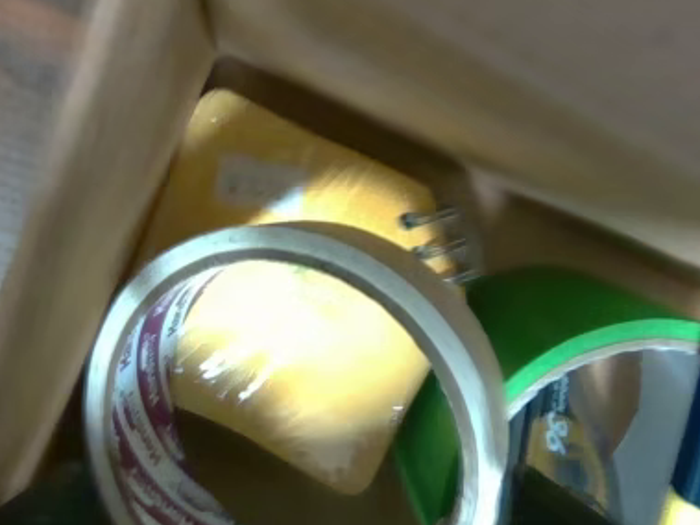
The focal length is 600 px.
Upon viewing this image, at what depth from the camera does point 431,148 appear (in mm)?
166

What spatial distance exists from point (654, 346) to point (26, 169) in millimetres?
152

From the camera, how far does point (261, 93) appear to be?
153mm

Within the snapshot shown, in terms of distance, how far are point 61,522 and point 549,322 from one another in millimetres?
105

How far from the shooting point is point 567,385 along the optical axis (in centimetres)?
13.4

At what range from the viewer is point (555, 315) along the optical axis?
0.140 metres

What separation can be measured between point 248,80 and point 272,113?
0.010 meters

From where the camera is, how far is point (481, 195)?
0.171 m

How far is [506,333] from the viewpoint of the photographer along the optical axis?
141 mm

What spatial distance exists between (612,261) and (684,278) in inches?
1.00

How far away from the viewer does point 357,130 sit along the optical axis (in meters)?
0.160

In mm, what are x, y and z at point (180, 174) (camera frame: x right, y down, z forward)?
(-43, -22, 150)

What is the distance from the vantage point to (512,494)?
0.090 meters

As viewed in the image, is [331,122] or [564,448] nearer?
[564,448]

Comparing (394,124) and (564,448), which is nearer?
(564,448)

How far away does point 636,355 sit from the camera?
13.3 cm

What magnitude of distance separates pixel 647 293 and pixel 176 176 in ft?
0.469

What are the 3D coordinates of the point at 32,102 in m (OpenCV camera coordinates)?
(-0.079, -0.040, 0.143)

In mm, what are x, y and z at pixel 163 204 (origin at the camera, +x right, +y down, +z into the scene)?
(-48, -15, 152)
